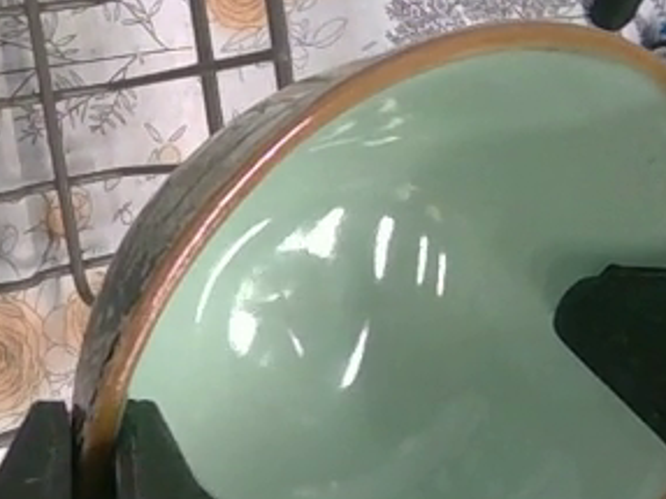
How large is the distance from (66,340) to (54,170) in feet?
0.196

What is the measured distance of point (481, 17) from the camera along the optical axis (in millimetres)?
475

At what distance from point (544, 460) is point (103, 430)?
4.09 inches

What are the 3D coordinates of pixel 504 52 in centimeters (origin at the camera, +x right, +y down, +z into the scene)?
(2.2, -2.7, 14.4)

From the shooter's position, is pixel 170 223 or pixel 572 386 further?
pixel 572 386

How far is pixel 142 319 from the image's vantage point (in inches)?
4.63

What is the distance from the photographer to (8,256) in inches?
12.68

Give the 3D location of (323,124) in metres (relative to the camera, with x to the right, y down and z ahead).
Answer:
(-0.002, -0.016, 0.129)

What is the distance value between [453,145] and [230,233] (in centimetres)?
4.0

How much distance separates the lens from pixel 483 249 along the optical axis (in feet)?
0.617

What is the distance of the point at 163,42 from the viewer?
1.184 ft

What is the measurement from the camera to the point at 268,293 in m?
0.174

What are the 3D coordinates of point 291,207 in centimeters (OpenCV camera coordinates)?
(-0.8, -0.7, 17.0)

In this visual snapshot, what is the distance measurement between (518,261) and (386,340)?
2.7 centimetres

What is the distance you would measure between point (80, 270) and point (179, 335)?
18.3cm

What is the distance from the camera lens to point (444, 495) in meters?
0.194

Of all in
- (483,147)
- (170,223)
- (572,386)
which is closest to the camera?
(170,223)

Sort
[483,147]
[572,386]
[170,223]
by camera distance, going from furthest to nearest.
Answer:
[572,386] → [483,147] → [170,223]

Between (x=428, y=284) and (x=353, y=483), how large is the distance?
39 millimetres

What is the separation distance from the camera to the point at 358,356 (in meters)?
0.188

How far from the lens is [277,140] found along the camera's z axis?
12.6 centimetres

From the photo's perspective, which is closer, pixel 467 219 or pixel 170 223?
pixel 170 223
